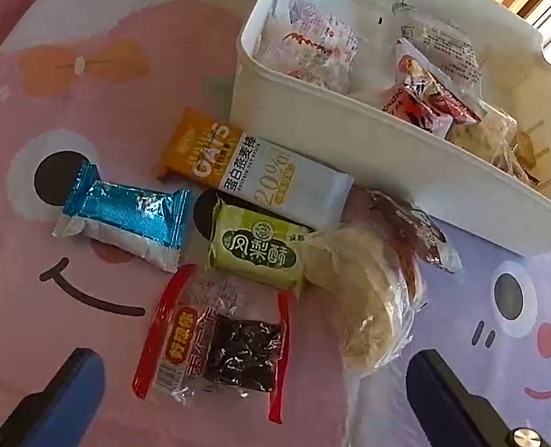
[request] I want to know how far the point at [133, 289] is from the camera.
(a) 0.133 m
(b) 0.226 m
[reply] b
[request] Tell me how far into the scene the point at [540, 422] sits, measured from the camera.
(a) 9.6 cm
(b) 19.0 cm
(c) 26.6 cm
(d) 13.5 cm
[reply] c
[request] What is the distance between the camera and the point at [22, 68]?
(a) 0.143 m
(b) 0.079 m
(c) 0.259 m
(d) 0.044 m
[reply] c
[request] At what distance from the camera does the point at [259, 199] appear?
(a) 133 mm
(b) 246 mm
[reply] b
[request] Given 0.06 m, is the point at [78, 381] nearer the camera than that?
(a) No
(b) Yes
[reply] a
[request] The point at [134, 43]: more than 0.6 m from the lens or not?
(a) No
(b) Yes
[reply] a
